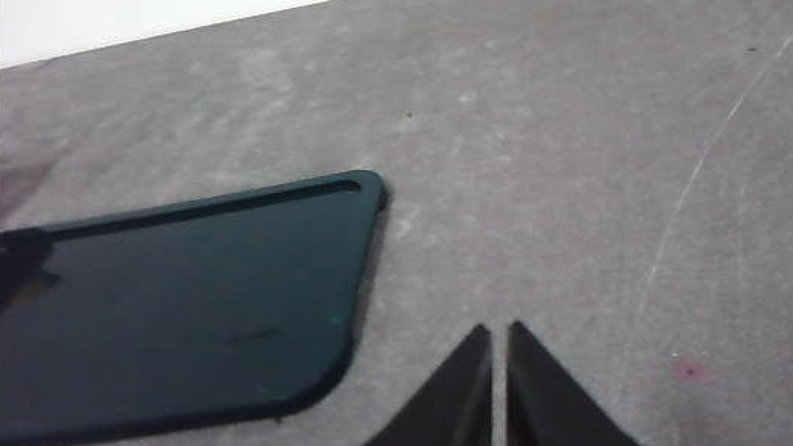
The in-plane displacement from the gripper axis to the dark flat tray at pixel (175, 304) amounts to 16 cm to the left and 11 cm down.
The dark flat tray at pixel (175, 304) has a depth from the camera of 34 cm.
